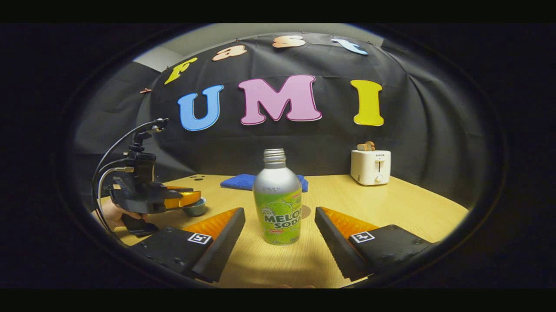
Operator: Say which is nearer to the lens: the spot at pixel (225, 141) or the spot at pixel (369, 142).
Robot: spot at pixel (369, 142)
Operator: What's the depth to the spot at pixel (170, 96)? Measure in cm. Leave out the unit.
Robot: 62.8
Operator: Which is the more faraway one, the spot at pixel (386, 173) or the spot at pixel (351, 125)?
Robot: spot at pixel (351, 125)
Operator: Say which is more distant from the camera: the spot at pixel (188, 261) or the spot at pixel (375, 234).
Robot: spot at pixel (375, 234)
